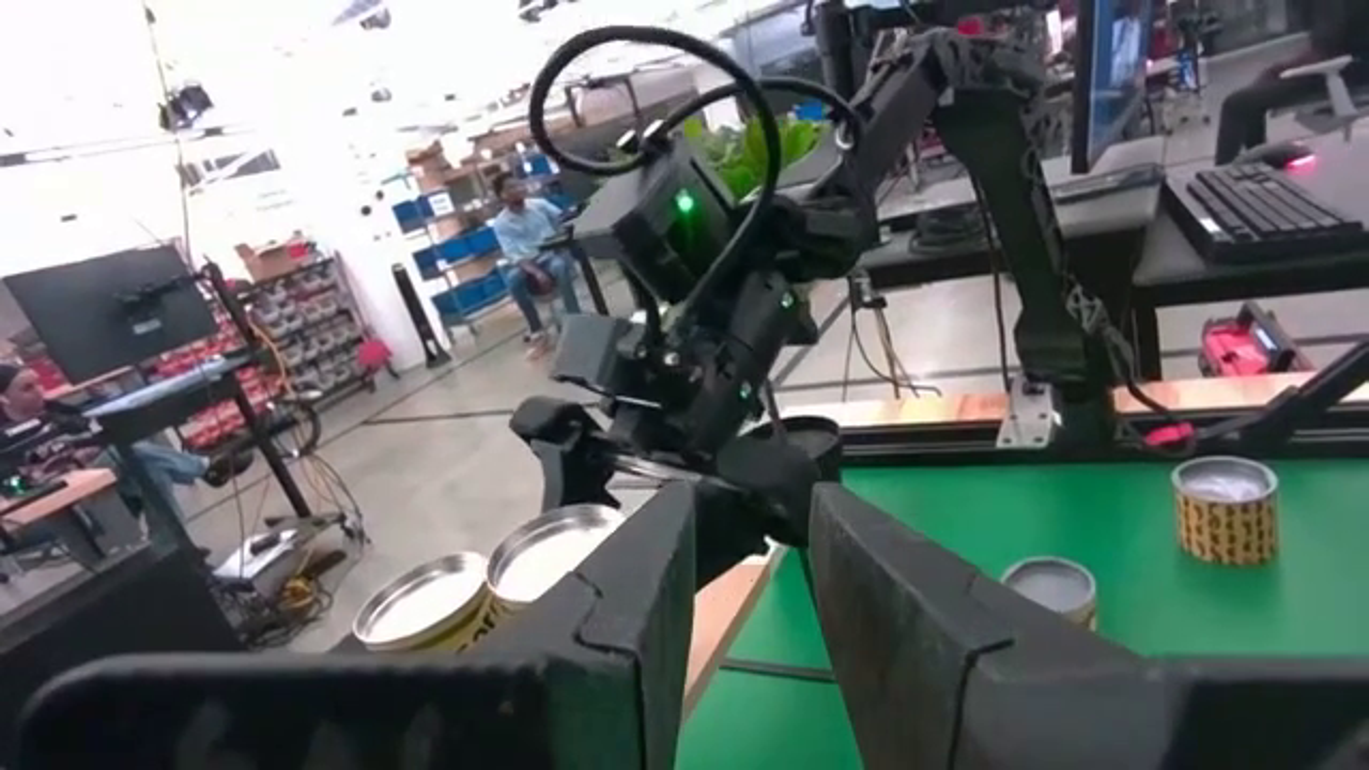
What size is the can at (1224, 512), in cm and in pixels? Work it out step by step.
Actual size ≈ 8.7 cm
Endpoints: (1224, 456), (1224, 563)
Apparent size = 563 − 456 = 107 px
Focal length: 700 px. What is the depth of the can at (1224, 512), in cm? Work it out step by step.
Depth = focal length × actual size / apparent size = 700 × 8.7 / 107 = 56.9 cm
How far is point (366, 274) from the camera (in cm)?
513.9
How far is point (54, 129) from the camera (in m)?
3.405
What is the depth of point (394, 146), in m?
4.952
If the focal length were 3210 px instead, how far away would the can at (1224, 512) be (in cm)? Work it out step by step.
Depth = focal length × actual size / apparent size = 3210 × 8.7 / 107 = 261.0 cm
